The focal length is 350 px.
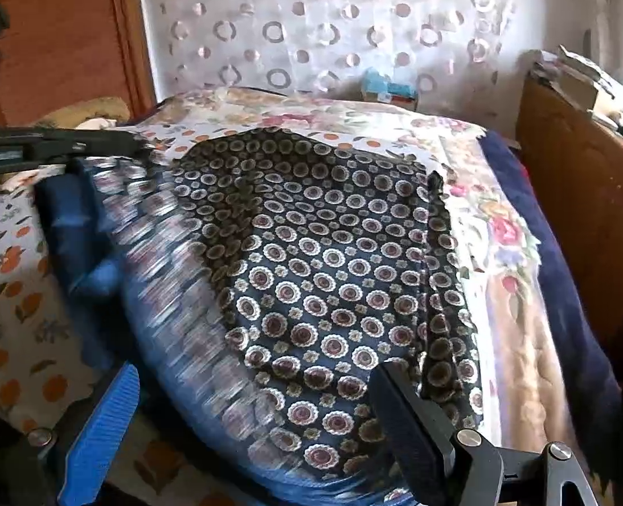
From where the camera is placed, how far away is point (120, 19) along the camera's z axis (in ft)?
3.430

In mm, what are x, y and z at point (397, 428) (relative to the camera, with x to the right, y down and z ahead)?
(25, 48, 89)

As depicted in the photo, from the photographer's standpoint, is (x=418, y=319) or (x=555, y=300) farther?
(x=555, y=300)

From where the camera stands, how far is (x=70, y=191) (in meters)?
0.143

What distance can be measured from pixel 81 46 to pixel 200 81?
135.1 centimetres

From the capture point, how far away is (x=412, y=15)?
1727 millimetres

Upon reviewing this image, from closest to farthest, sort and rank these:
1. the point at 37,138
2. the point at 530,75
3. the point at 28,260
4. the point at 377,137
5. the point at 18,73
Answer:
the point at 37,138, the point at 28,260, the point at 18,73, the point at 377,137, the point at 530,75

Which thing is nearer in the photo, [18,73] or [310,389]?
[310,389]

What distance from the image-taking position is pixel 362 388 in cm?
21.0

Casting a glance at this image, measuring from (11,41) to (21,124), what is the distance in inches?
10.68

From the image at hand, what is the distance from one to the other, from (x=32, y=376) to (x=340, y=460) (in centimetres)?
24.2

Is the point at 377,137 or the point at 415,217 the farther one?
the point at 377,137

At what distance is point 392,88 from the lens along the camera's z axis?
1.934m

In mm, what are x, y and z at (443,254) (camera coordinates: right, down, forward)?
(117, 0, 300)

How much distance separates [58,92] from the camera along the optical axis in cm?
85.7

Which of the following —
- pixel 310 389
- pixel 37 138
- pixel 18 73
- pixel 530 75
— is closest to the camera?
pixel 37 138

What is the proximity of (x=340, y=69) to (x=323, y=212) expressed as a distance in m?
2.051

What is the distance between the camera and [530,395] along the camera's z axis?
1.763 feet

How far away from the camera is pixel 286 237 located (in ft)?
0.951

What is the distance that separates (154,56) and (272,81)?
2.852 feet

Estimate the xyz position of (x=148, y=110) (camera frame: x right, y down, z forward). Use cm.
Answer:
(-68.3, -63.5, 135.1)

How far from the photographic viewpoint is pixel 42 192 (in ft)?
0.446

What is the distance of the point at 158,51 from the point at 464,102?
2063 millimetres
